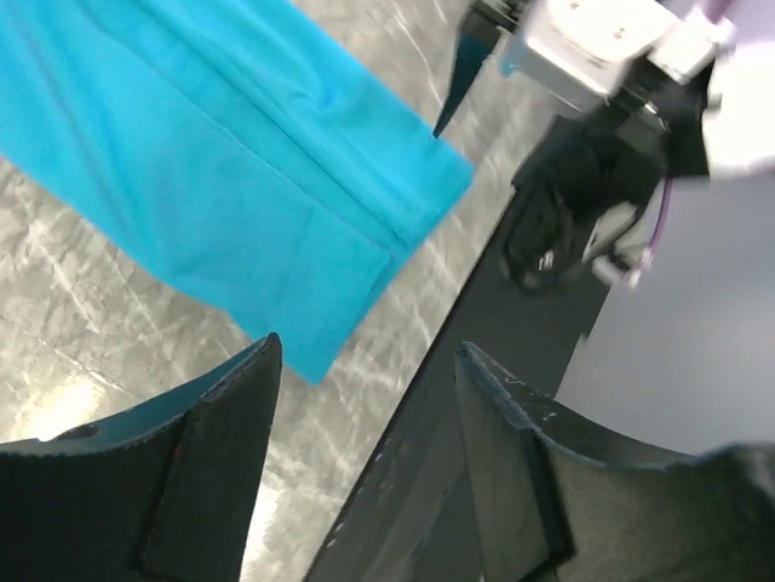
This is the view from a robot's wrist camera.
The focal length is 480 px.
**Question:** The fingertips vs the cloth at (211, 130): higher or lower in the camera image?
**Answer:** Lower.

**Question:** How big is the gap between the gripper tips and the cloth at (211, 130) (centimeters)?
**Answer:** About 25.5 cm.

